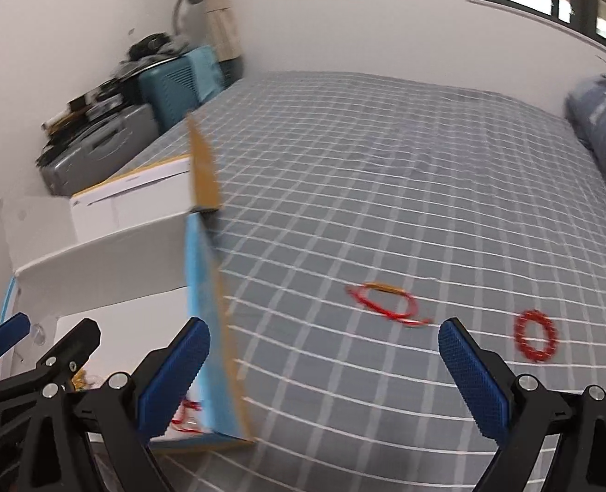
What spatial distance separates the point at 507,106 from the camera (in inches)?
28.25

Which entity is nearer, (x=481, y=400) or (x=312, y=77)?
(x=481, y=400)

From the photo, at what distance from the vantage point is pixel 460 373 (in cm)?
8.6

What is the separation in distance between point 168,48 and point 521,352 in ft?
4.398

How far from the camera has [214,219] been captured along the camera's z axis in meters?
0.493

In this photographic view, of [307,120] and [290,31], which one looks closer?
[307,120]

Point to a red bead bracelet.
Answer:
(535, 335)

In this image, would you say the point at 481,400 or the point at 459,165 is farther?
the point at 459,165

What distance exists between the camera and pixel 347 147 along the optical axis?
0.652 meters

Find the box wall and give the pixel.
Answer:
(209,312)

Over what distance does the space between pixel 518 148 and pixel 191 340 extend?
88.2cm

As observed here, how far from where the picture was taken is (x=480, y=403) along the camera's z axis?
6.7 centimetres

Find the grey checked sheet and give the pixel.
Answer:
[412, 173]

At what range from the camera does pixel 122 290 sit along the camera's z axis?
34.6 centimetres

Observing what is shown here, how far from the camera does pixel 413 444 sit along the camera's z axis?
0.686 ft

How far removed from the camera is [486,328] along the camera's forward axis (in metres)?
0.284

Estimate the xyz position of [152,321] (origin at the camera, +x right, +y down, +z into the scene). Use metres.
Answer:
(-0.206, 0.101, 0.338)

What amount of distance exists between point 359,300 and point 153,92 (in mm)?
1006

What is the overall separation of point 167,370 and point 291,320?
25.6cm

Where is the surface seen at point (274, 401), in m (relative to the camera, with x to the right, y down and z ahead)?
(-0.033, 0.161, 0.262)
